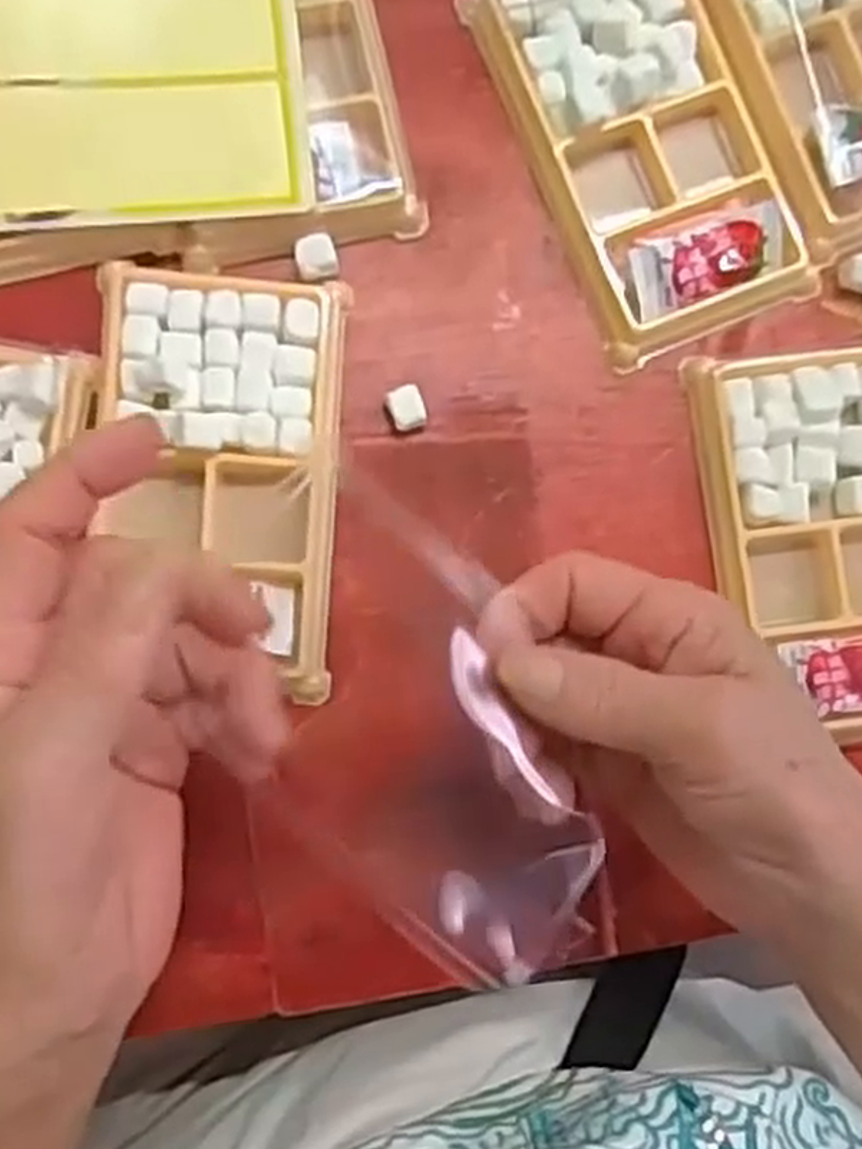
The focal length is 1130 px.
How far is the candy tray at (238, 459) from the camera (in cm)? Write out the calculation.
Edges: (315, 286), (296, 704)
Actual size ≈ 13.5 cm
Apparent size = √((315 − 296)² + (704 − 286)²) = 418 px
Distance = focal length × actual size ÷ apparent size = 1130 × 13.5 ÷ 418 = 36.5 cm
